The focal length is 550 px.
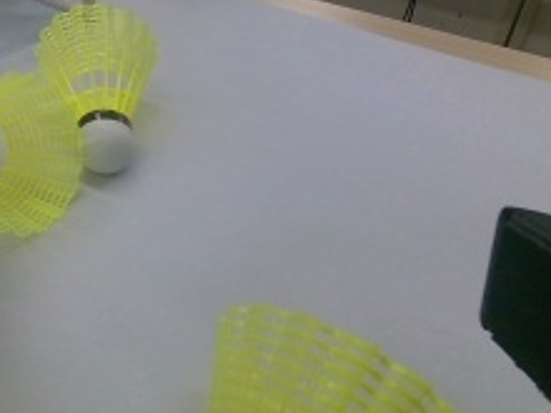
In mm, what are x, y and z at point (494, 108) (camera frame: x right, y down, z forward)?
(123, -56, 335)

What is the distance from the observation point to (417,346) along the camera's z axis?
19.6 centimetres

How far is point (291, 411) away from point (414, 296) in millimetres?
108

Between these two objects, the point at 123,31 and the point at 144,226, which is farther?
the point at 123,31

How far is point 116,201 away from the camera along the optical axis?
233 millimetres

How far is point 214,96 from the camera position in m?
0.316

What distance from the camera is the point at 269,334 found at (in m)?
0.124

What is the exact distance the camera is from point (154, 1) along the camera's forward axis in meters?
0.433

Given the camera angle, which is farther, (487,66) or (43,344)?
(487,66)

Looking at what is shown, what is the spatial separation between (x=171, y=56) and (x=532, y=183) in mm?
220

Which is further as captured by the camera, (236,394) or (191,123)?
(191,123)

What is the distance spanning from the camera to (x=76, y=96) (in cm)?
24.6

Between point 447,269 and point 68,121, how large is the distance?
0.553 feet

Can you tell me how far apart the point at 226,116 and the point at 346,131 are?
0.065 meters

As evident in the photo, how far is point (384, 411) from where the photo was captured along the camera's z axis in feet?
0.378

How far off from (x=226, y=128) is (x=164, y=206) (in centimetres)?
7.2

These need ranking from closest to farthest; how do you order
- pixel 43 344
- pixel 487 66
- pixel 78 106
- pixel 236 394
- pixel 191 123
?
pixel 236 394 < pixel 43 344 < pixel 78 106 < pixel 191 123 < pixel 487 66

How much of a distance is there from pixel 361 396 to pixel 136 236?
0.129 metres

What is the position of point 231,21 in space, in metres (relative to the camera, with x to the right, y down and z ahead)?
(-0.034, -0.141, 0.409)

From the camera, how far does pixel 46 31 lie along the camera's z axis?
25.4cm

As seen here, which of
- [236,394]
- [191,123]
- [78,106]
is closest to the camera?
[236,394]

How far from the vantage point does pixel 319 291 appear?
0.687 ft

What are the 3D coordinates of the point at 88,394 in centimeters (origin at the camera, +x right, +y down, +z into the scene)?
(-5.7, 5.8, 16.2)
